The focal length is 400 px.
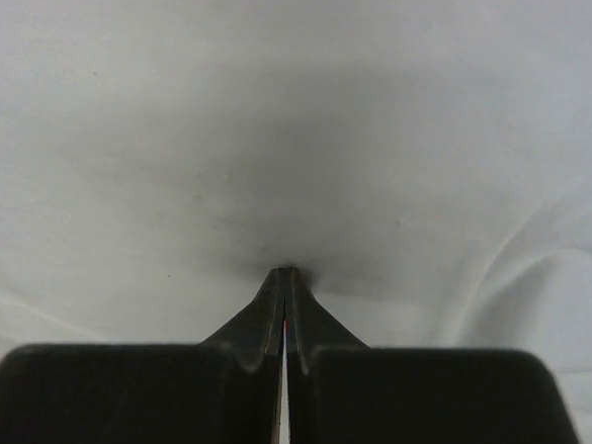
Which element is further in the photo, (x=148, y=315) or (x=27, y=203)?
(x=148, y=315)

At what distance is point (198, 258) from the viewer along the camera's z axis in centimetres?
15.0

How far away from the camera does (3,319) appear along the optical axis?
0.633ft

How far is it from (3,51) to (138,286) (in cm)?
9.4

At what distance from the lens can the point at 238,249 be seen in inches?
5.71

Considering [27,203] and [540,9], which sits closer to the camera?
[540,9]

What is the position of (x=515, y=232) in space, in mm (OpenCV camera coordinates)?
(69, 3, 126)

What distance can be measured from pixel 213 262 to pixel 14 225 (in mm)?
81

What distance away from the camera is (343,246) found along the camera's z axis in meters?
0.138

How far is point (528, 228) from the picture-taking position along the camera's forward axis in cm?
12.4

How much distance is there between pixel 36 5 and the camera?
0.105 metres

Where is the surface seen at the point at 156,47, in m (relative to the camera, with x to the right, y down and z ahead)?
(-0.038, -0.047, 0.107)

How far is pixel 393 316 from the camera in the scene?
0.155 meters

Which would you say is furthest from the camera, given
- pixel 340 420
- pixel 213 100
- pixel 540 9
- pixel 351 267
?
pixel 351 267

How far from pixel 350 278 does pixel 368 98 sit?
67 mm

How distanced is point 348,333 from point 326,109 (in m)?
0.060

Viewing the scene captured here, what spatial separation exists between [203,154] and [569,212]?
113mm

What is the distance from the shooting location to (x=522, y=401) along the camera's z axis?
32 millimetres

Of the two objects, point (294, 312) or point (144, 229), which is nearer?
point (294, 312)

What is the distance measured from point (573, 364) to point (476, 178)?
10.0cm

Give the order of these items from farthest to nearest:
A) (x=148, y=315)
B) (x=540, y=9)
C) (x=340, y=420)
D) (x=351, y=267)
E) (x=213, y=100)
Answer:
(x=148, y=315)
(x=351, y=267)
(x=213, y=100)
(x=540, y=9)
(x=340, y=420)

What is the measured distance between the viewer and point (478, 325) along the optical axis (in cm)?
15.2

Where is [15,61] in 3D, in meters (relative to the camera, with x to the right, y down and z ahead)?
(-0.082, -0.047, 0.115)
